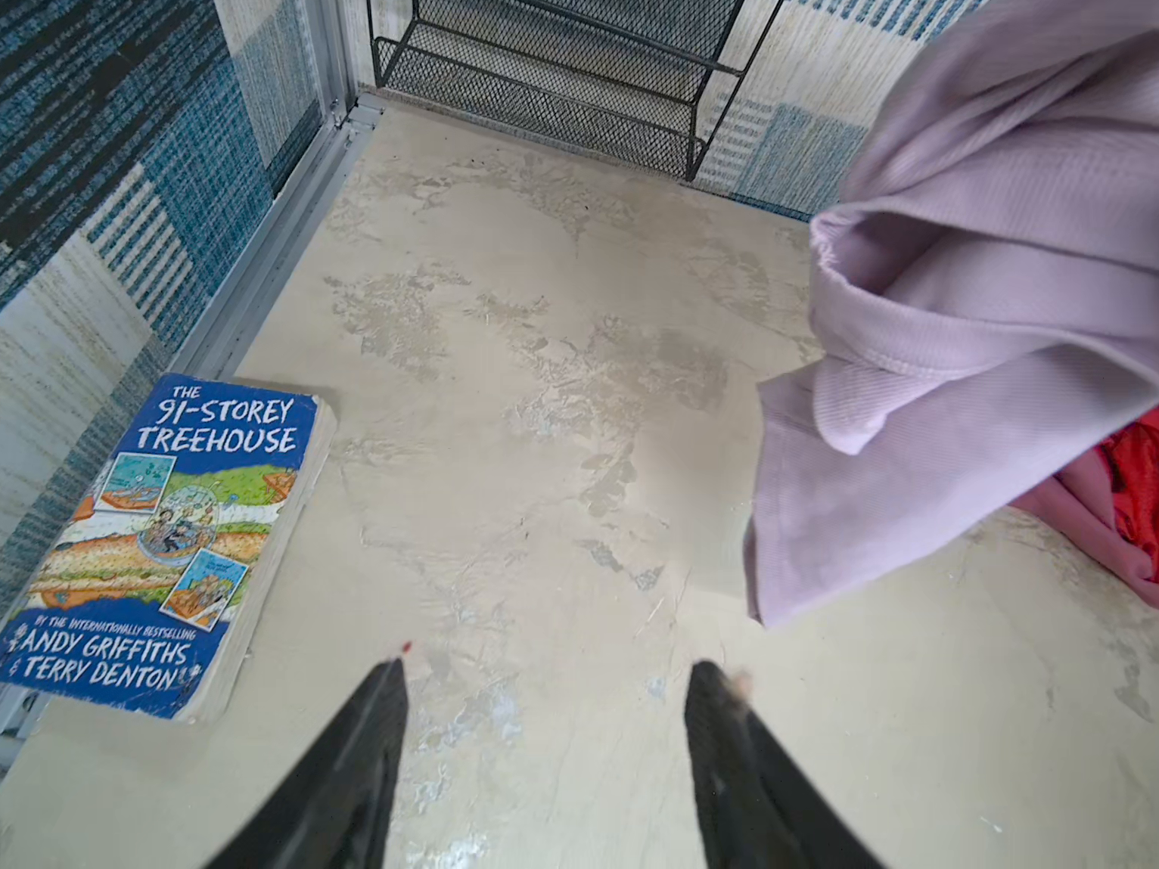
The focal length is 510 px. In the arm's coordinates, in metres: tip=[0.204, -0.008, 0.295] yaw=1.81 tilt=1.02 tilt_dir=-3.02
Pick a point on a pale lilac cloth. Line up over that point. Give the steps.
Pale lilac cloth: pixel (1120, 215)
Going straight down, the gripper lands at: (463, 724)
Error right in the picture ≈ 0.172 m
Error up in the picture ≈ 0.117 m
Picture right, in the arm's axes = (cos(yaw), sin(yaw)) = (cos(1.81), sin(1.81)) = (-0.237, 0.972)
Picture up, in the arm's axes = (-sin(yaw), cos(yaw)) = (-0.972, -0.237)
Move = error right · picture right + error up · picture up = 0.172 · (-0.237, 0.972) + 0.117 · (-0.972, -0.237) = (-0.154, 0.139) m
New position = tip + move = (0.204, -0.008) + (-0.154, 0.139) = (0.050, 0.131) m
Distance to move = √((-0.154)² + 0.139²) = 0.207 m
Lined up already (within 0.02 m)? 0.207 ≥ 0.02, so no
